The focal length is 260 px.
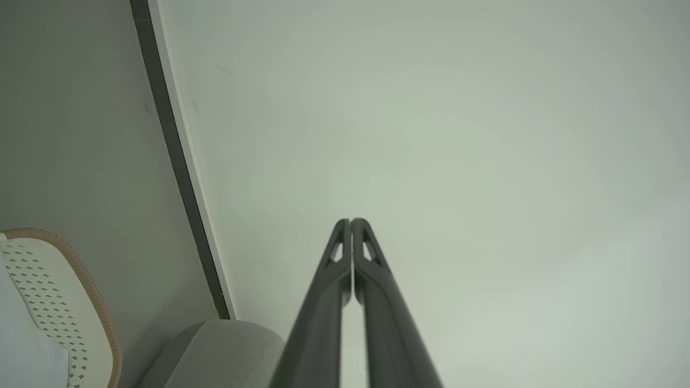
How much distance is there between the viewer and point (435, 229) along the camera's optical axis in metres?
0.767

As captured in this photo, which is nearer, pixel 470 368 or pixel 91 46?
pixel 91 46

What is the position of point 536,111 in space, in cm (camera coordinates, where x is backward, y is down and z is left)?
(-61.3, -22.7, -45.6)

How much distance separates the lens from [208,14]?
0.549m

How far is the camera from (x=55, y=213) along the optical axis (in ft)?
1.364

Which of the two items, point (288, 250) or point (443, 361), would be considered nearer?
point (288, 250)

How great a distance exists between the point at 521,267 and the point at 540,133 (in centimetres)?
42.1

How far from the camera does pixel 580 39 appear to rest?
0.541m

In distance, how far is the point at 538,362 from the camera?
3.364ft

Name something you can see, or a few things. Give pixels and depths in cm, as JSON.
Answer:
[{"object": "basket", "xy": [60, 302], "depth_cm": 34.3}, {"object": "seat", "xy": [215, 350], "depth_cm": 63.4}]

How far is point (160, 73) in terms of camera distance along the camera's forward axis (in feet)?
1.952

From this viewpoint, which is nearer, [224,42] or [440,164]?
[224,42]

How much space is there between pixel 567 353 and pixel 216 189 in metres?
1.422

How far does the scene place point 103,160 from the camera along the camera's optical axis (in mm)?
503

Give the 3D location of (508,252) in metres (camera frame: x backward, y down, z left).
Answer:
(-0.795, 0.143, -0.496)

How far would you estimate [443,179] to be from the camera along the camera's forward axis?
69.9 cm

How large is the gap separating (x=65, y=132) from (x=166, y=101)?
239 millimetres

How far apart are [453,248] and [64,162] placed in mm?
916
